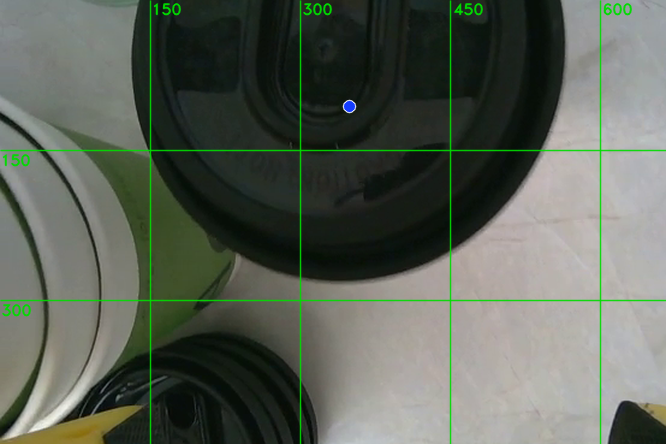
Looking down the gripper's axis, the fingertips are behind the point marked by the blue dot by 2.0 centimetres.
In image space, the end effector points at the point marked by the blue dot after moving up.
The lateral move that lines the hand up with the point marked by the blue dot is 0.7 centimetres to the left.
